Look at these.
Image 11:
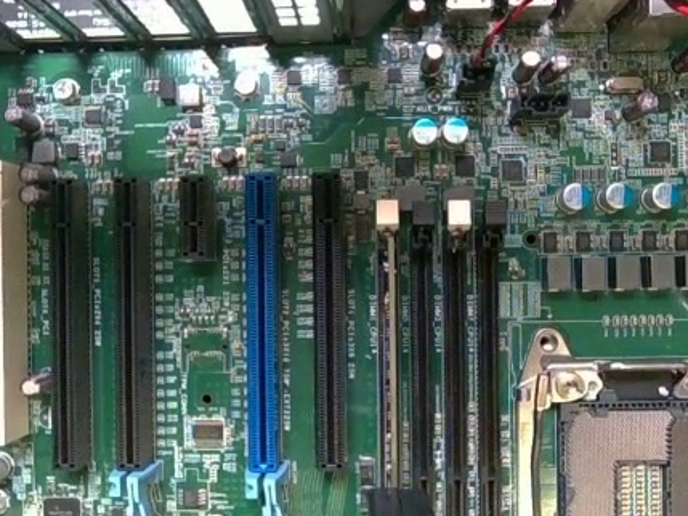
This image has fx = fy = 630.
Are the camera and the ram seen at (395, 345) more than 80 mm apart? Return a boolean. True
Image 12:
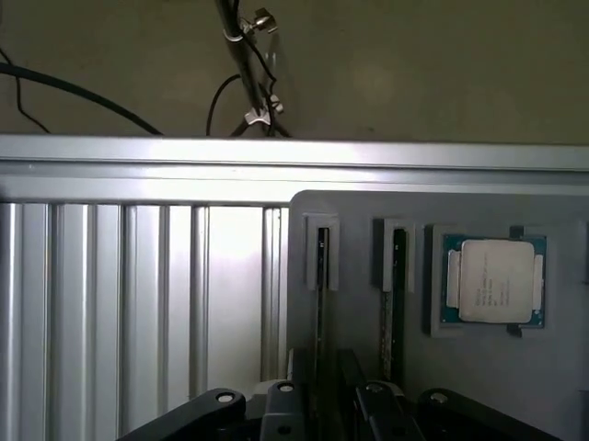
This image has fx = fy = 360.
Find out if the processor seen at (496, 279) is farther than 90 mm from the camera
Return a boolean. True
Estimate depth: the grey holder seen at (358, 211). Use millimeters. Approximately 192 mm.
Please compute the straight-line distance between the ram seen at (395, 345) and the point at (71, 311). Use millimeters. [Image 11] Approximately 102 mm.
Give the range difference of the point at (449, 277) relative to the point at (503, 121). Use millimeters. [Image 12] Approximately -882 mm.
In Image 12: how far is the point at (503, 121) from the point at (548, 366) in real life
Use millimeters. Approximately 1067 mm.
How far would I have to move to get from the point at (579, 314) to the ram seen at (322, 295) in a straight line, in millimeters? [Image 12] Approximately 140 mm.
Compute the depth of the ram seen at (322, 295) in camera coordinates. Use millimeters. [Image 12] Approximately 190 mm.
